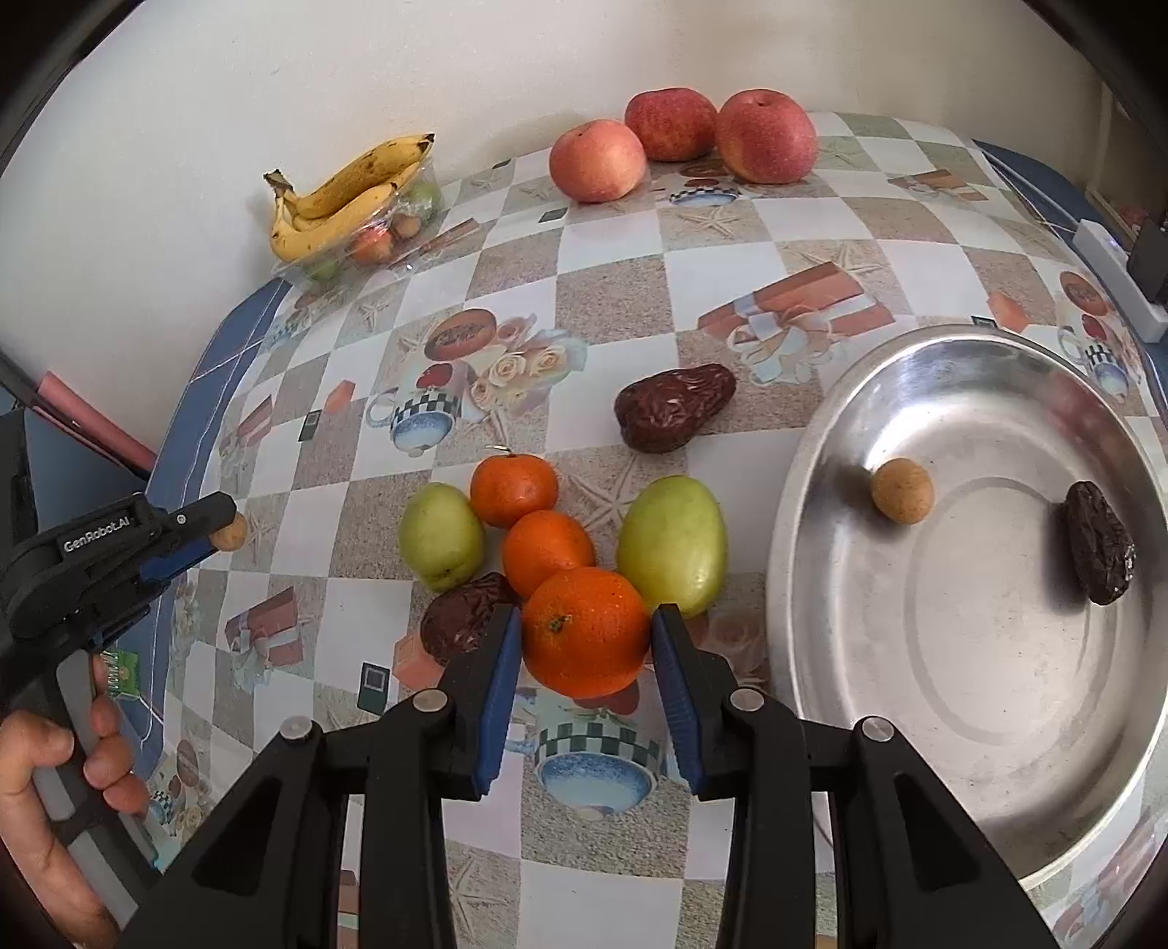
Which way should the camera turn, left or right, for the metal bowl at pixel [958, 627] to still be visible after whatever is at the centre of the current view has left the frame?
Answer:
right
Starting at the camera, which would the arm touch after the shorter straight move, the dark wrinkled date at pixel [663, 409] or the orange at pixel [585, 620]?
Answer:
the orange
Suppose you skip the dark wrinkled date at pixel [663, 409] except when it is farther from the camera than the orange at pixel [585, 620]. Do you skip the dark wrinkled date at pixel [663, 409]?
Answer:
no
